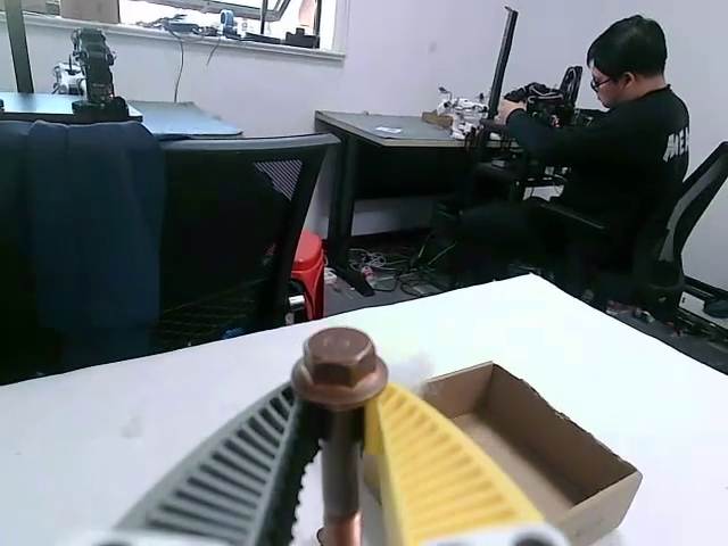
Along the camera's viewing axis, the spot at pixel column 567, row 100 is 167.8cm out.
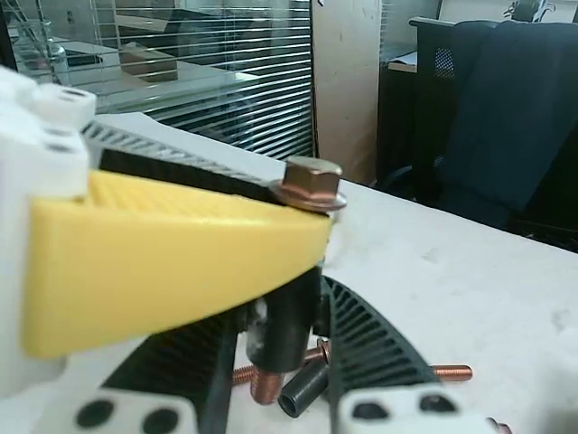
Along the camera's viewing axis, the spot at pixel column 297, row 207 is 9.2cm out.
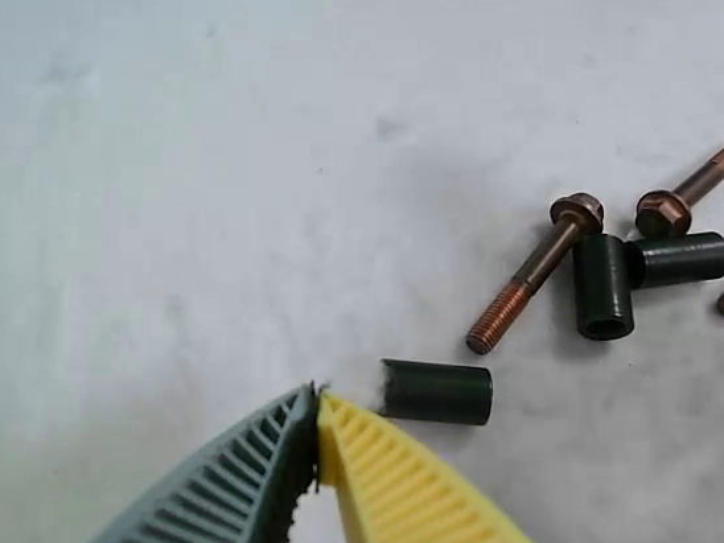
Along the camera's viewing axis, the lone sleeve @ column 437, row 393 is 17.8cm out.
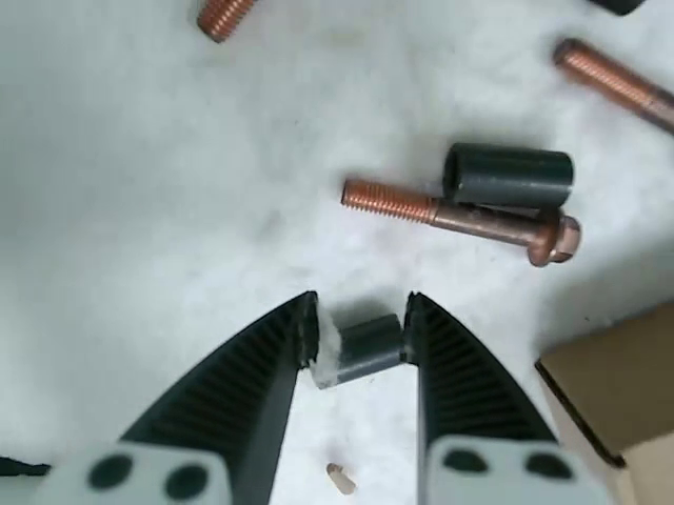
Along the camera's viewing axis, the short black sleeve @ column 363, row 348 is 15.6cm out.
